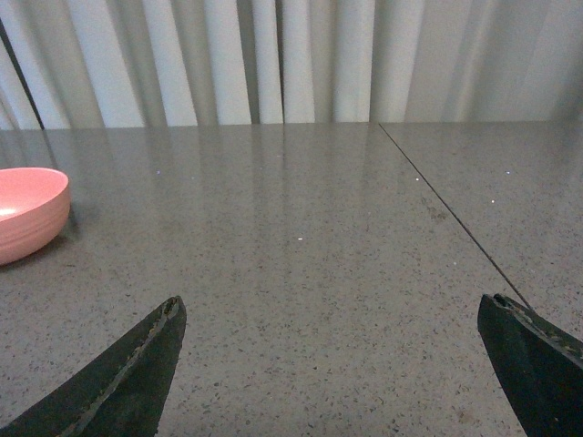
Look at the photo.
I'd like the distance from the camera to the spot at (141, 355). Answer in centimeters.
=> 7.4 centimeters
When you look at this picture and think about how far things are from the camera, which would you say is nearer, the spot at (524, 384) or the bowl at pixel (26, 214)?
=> The spot at (524, 384)
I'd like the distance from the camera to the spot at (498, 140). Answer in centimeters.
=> 61.2 centimeters
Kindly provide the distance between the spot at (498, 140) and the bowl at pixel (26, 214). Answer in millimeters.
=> 665 millimeters
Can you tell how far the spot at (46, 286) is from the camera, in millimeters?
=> 296 millimeters
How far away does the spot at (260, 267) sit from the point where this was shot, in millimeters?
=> 316 millimeters
